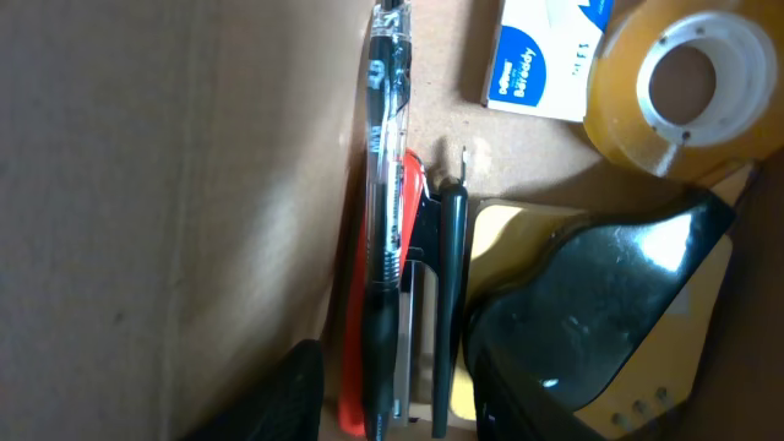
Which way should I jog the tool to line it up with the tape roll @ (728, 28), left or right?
right

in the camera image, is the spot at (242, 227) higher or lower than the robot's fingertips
higher

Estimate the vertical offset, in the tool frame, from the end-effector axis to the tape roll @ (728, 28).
7 cm up

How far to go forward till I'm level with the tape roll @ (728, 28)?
5 cm

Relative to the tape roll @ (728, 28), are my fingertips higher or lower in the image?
lower

